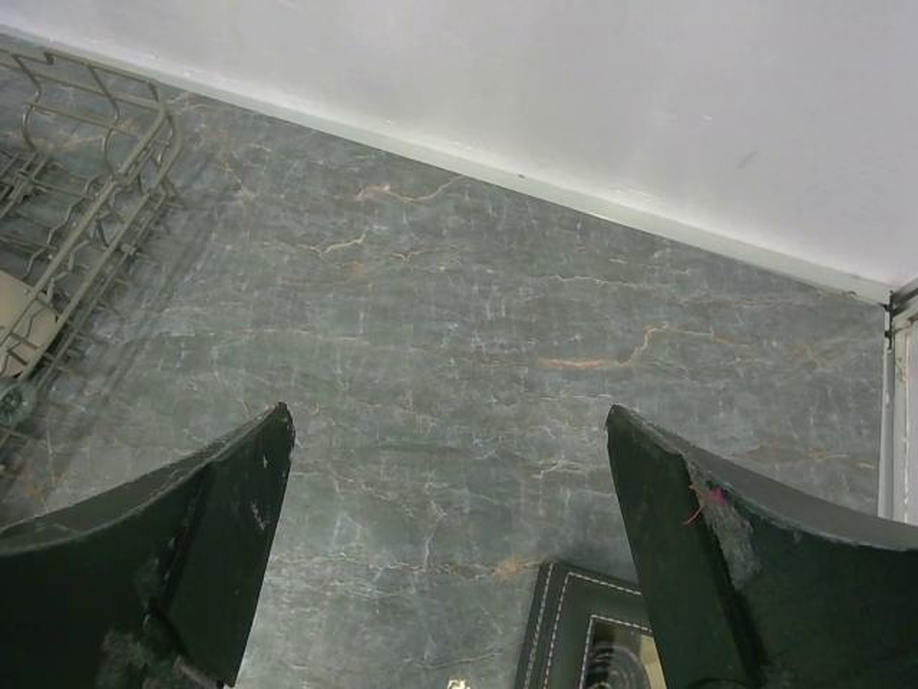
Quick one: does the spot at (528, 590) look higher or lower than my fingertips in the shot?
lower
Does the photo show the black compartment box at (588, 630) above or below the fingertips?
below
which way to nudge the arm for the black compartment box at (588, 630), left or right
right
